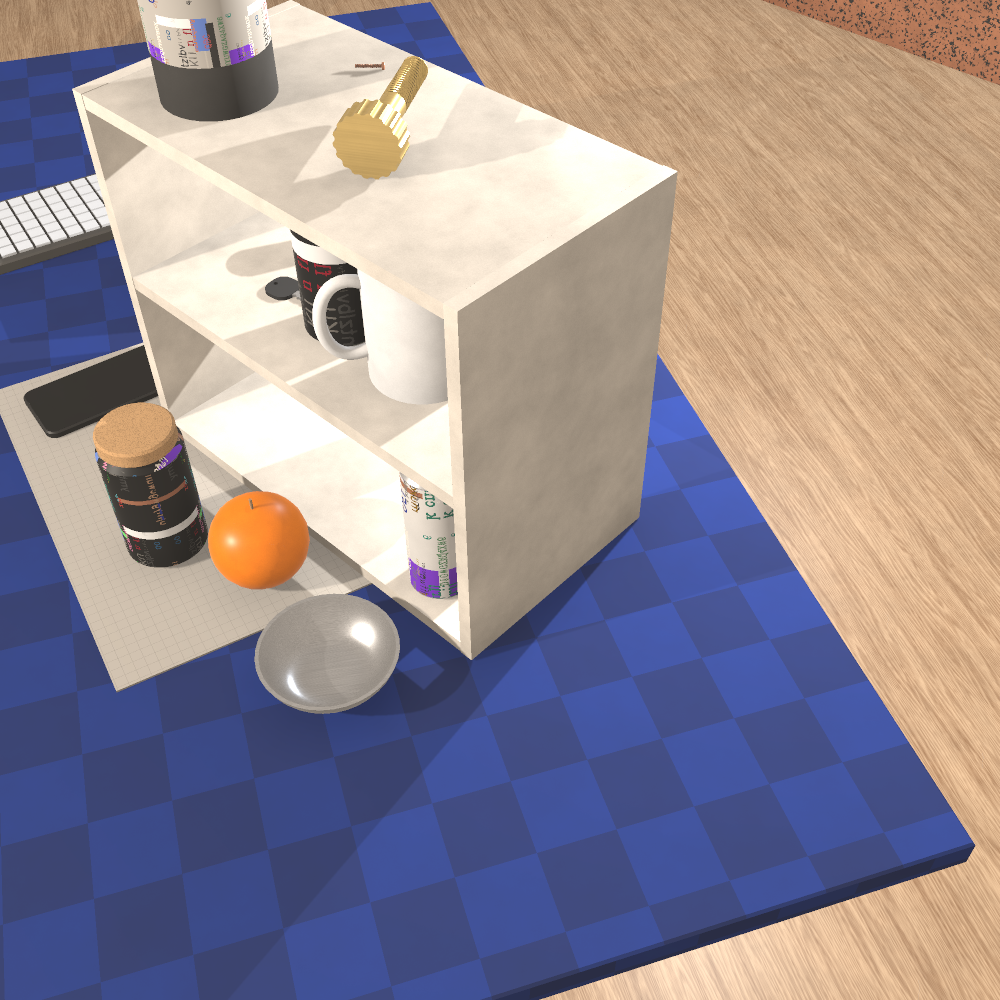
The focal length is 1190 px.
From the camera's point of view, is the bolt at [380, 125] or the bowl at [327, 653] farther away?
1. the bowl
2. the bolt
1
What is the distance between the camera and the phone at [92, 393]?
1. 81 centimeters
2. 116 centimeters
3. 166 centimeters
4. 238 centimeters
2
Say whether the jar at [150, 484] sits closer to the lens than the point at [474, 901] does.
1. Yes
2. No
2
Where along the depth axis is the point at [852, 206], counting from the camera?
1. 492 centimeters
2. 263 centimeters
2
If I'm looking through this camera, how far away is the point at [317, 343]?
1. 27 centimeters
2. 177 centimeters
3. 95 centimeters
4. 50 centimeters
3
